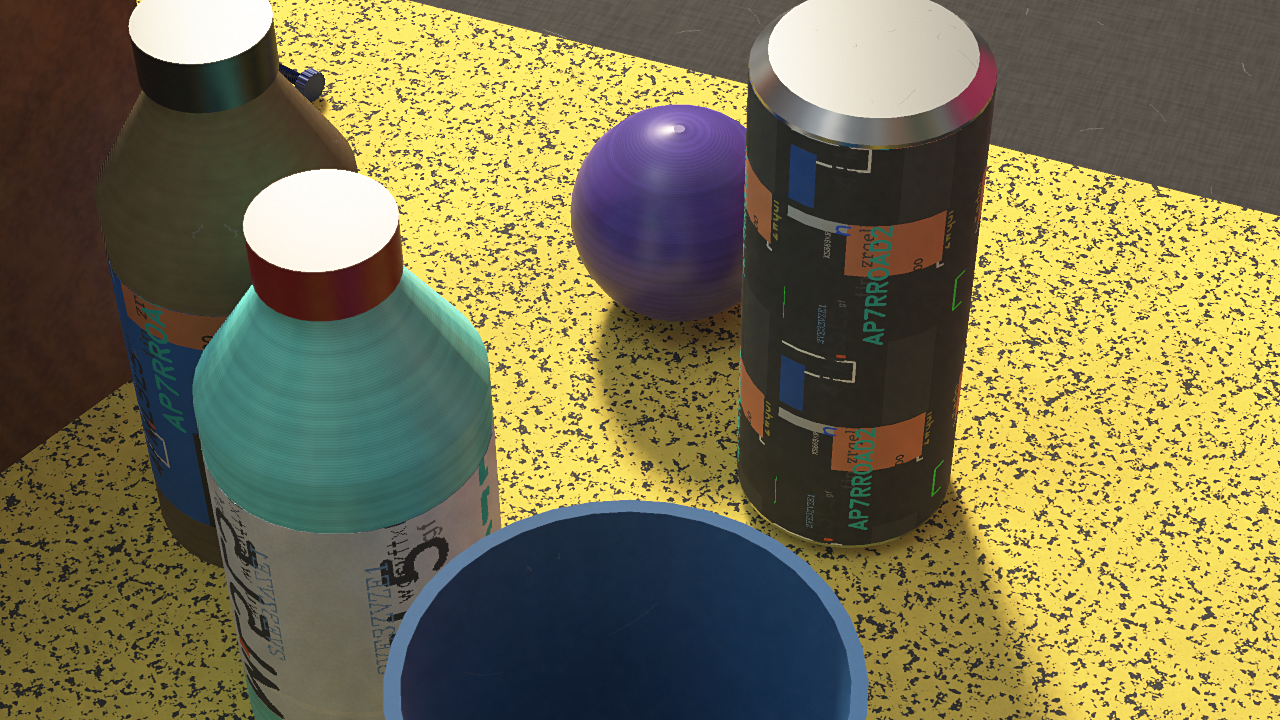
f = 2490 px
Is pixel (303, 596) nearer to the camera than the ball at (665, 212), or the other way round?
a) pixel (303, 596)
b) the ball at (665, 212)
a) pixel (303, 596)
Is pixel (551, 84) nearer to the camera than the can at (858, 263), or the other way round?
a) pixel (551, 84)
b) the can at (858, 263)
b) the can at (858, 263)
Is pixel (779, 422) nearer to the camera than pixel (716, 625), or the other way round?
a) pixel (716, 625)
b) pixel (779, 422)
a) pixel (716, 625)
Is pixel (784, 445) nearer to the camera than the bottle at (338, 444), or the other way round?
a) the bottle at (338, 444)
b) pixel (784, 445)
a) the bottle at (338, 444)
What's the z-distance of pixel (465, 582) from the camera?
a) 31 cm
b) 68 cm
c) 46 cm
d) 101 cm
c) 46 cm
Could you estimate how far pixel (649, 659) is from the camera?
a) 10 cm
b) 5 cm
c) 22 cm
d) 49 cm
d) 49 cm
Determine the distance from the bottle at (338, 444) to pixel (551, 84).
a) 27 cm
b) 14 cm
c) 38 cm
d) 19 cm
a) 27 cm
